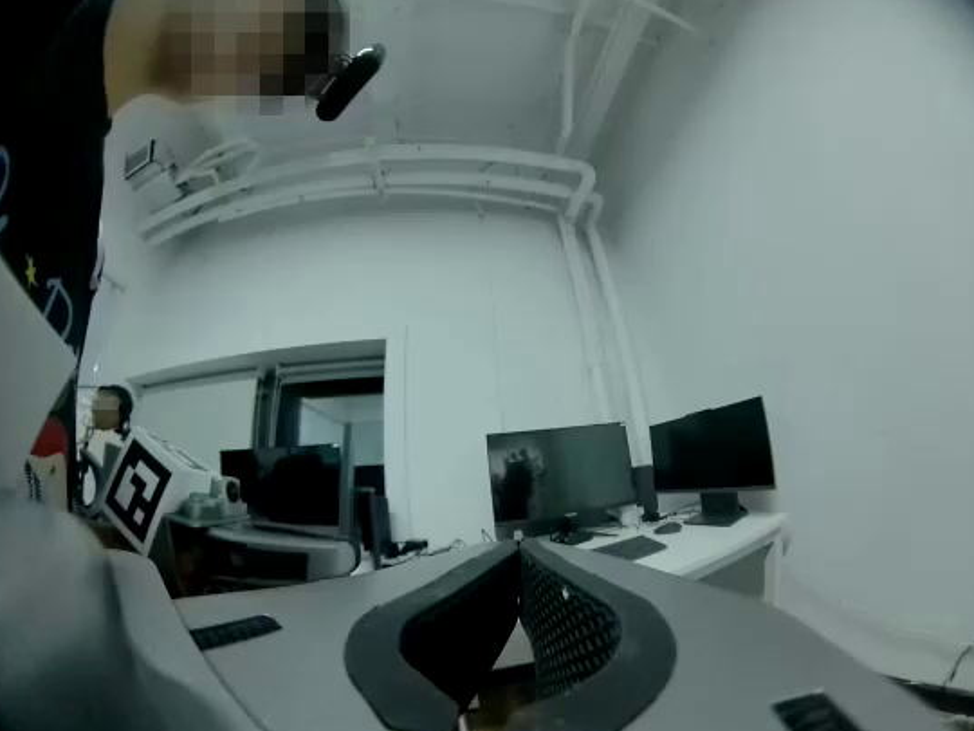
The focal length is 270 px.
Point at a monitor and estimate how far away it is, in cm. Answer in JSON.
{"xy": [556, 473], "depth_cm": 107.5}
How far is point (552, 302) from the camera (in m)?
1.59
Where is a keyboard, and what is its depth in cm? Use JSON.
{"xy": [637, 547], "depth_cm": 78.2}
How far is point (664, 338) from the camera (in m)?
1.44
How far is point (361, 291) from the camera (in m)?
1.36
